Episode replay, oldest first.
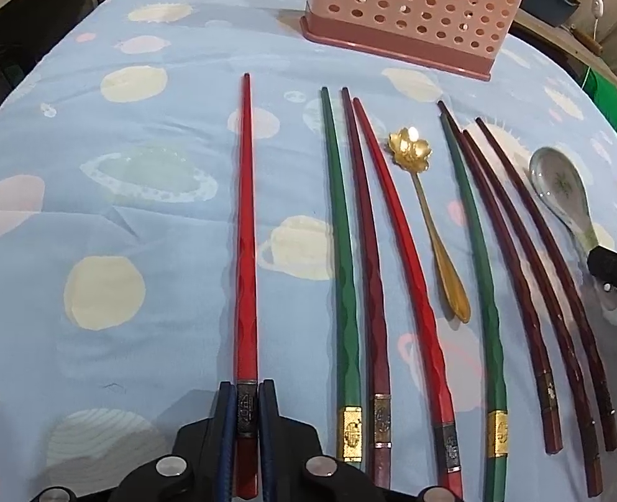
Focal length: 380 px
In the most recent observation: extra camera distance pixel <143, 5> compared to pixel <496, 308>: 139 millimetres
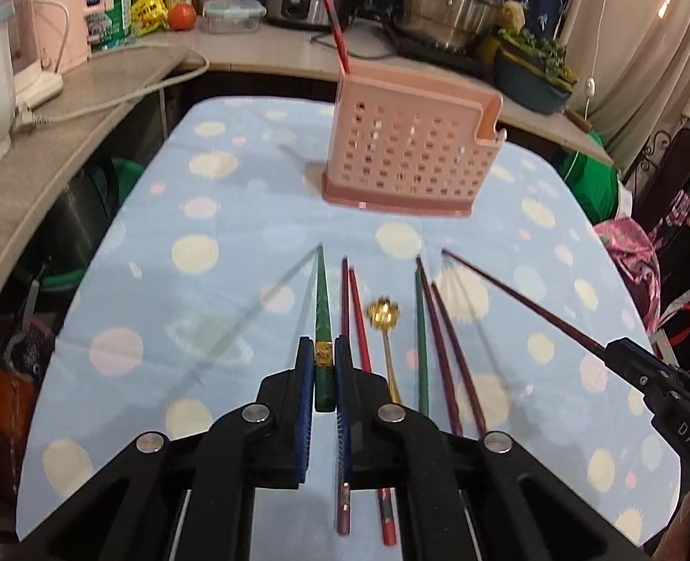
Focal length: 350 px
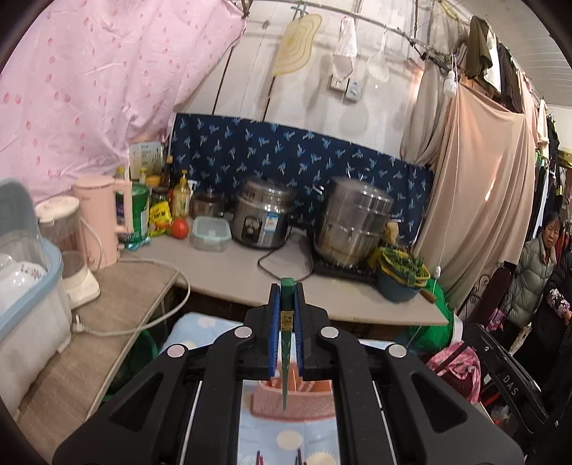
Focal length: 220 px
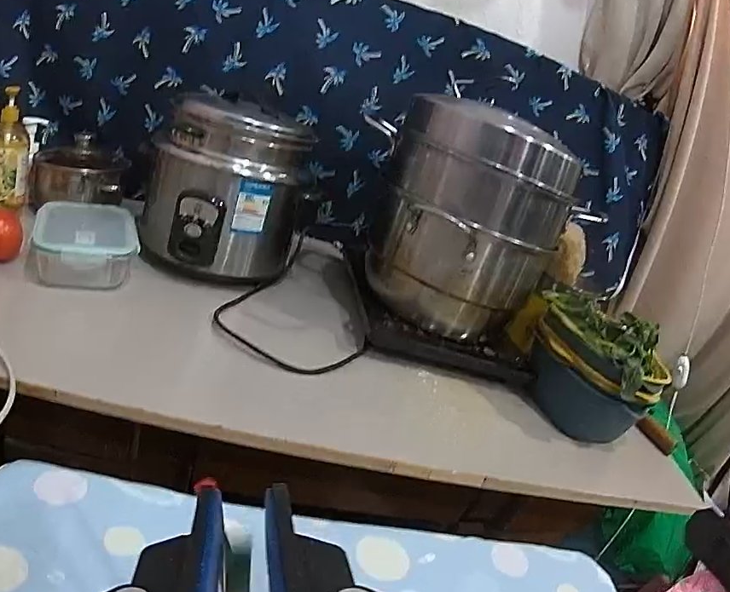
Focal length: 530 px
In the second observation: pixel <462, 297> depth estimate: 325 millimetres
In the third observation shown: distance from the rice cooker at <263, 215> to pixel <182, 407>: 797 millimetres
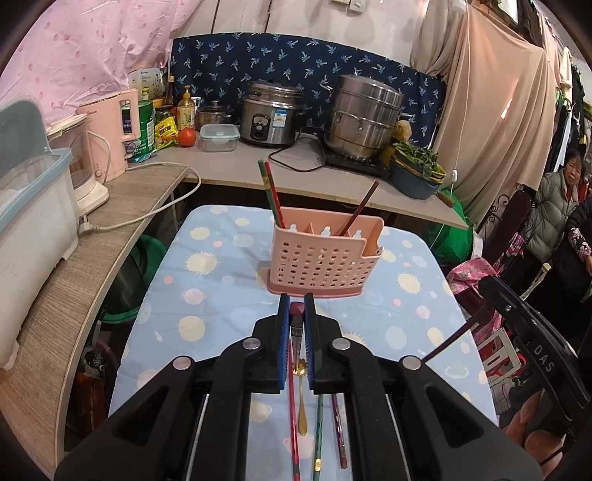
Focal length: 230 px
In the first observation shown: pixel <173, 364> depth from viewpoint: 127 millimetres
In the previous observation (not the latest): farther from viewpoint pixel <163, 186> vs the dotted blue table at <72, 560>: pixel <163, 186>
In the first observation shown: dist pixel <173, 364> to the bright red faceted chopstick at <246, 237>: 62 millimetres
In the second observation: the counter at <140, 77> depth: 376 millimetres
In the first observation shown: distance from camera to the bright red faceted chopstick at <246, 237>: 162 millimetres
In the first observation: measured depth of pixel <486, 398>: 144 millimetres
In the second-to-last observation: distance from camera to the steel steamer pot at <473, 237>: 678 millimetres
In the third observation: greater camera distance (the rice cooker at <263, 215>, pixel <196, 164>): pixel <196, 164>
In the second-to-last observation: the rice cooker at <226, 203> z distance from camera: 695 millimetres
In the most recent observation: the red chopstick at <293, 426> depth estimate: 231 millimetres
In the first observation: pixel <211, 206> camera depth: 170 millimetres
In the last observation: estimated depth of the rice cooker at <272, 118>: 768 millimetres
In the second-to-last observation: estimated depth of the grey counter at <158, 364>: 536 millimetres
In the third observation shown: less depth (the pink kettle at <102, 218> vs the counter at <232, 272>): the pink kettle
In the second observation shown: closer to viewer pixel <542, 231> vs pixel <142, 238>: pixel <142, 238>
